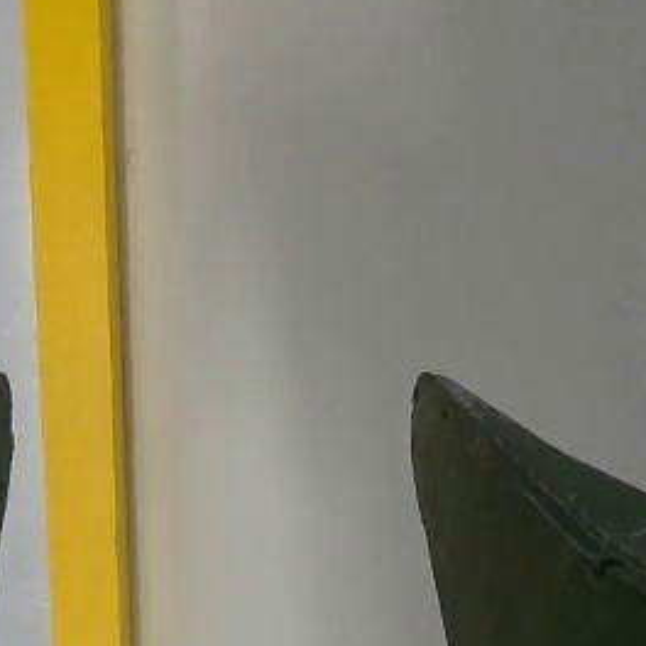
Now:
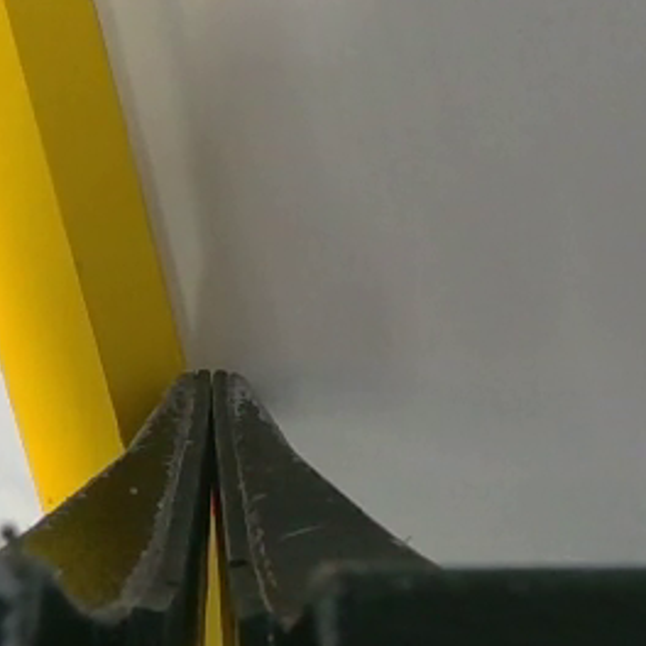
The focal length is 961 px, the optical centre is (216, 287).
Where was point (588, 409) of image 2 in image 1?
[538, 166]
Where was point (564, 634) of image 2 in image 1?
on the gripper
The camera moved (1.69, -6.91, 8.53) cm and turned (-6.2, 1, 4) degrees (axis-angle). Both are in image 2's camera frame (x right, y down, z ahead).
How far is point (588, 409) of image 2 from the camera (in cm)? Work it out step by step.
In image 1: (538, 166)
Lens distortion: small
Without the rotation = (538, 166) rotated by (6.2, -1, -4) degrees = (513, 37)
Parallax in y = 37 - 409 = -372 px
Pixels from centre = 37 - 287 = -250 px
Depth = (focal length * move down - pixels from centre * move ahead) / parallax = (961 * (-6.91) - (-250) * 8.53) / (-372) = (-6640.51 - (-2132.5)) / (-372) = -4508.01 / (-372) = 12.1 cm
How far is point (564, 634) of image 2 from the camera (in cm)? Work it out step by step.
In image 1: it moves with the camera, so can't triangulate
Estimated depth ~ 3.3 cm
